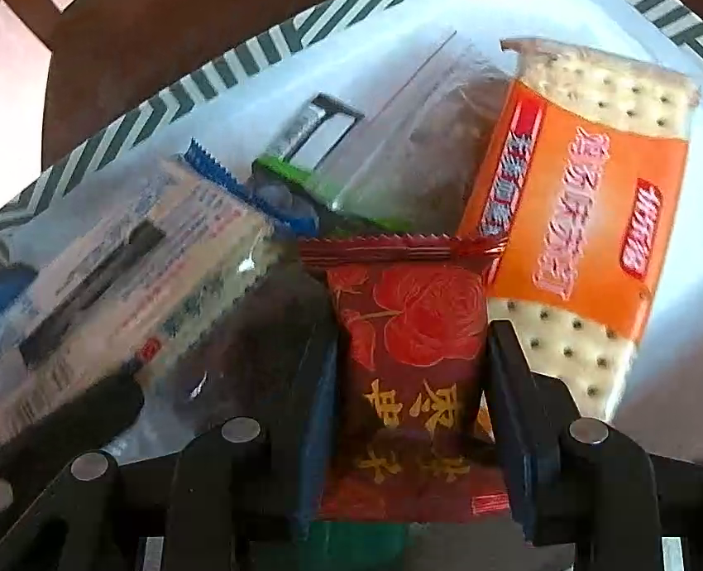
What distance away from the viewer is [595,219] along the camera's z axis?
0.124 metres

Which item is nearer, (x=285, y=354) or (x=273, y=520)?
(x=273, y=520)

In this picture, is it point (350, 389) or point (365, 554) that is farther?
point (365, 554)

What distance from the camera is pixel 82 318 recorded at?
0.423 feet

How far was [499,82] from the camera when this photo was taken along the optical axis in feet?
0.514

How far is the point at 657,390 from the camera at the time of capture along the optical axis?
0.493 feet

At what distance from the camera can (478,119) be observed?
15.4 centimetres

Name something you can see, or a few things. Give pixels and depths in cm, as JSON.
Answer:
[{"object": "orange cracker pack", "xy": [583, 213], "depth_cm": 12.5}, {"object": "red rose-printed packet", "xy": [409, 329], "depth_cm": 10.7}]

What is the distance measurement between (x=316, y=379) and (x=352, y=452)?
19mm

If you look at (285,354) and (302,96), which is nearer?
(285,354)

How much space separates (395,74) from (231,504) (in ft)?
0.643

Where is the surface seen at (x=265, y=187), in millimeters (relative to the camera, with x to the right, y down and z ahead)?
(-30, -34, 174)

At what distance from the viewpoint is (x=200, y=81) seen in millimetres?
202

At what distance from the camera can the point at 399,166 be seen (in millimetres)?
164

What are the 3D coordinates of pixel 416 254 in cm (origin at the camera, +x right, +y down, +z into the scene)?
(1.5, -0.7, 11.7)

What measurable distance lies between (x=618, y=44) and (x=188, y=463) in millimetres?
232

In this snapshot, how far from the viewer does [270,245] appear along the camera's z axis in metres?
0.145

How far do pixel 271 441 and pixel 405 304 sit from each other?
4.3cm
